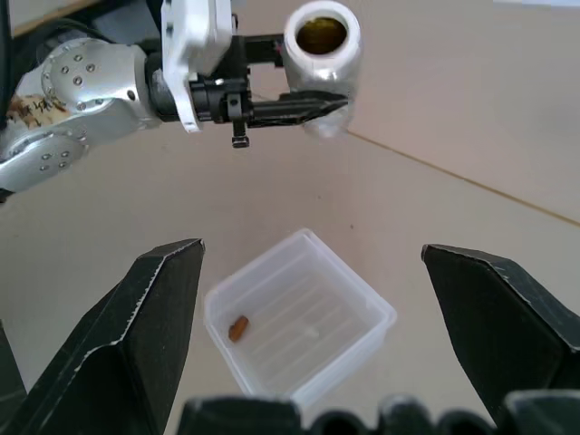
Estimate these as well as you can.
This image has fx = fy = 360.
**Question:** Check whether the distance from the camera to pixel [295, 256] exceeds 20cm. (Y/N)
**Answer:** Y

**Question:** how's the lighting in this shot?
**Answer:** The lighting is soft and fairly even, with no harsh shadows on the table.

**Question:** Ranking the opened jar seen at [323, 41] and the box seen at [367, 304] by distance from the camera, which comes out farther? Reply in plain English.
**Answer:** The farther one is the box.

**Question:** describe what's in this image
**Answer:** A robot arm at the top holds a whitish cylindrical container with an open end over a pale surface, while two black gripper fingers flank a clear plastic tub with a small brown piece in it.

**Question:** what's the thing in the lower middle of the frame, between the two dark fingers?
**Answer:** It's a translucent, open plastic container.

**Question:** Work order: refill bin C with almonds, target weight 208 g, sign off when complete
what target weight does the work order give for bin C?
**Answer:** 208 g

